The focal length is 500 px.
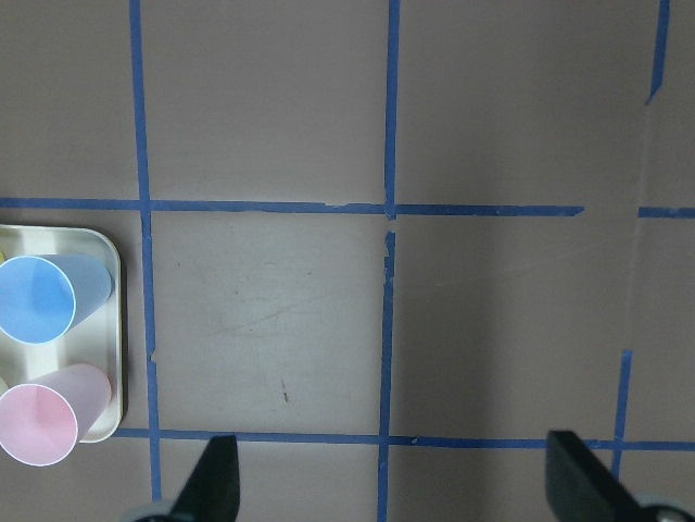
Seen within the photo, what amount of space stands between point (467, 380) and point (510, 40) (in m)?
0.33

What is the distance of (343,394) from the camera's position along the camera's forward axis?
0.52m

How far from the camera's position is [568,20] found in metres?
0.45

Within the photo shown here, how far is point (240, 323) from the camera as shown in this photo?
50.6 centimetres

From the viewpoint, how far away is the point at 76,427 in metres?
0.44

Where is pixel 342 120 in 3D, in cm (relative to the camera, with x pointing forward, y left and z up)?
(47.2, 0.9, 13.1)

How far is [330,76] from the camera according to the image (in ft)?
1.53

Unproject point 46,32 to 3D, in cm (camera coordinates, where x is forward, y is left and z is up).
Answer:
(46.6, 28.6, 21.3)

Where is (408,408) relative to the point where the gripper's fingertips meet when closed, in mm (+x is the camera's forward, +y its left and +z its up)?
(355, -46, -94)

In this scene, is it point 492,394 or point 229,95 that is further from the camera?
point 492,394

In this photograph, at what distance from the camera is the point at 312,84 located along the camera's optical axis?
0.47 metres

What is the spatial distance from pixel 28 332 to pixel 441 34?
1.497 feet

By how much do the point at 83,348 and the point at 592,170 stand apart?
1.746ft

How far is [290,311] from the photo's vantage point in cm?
50.3

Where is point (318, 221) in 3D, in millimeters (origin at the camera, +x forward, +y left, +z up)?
(488, 33, 38)

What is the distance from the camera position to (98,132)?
479 millimetres

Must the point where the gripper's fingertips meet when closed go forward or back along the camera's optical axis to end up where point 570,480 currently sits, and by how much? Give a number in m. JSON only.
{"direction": "back", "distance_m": 0.031}

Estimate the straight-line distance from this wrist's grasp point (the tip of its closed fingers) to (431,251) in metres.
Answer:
0.34

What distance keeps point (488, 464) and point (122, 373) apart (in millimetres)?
391

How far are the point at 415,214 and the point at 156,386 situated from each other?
0.32 meters

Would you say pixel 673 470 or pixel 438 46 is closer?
pixel 438 46

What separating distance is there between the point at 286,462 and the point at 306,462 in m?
0.02

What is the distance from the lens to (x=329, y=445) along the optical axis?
524 millimetres

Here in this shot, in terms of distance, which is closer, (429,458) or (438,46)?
(438,46)

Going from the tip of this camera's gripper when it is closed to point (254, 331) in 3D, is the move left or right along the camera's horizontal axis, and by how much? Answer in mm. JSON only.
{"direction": "left", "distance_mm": 110}
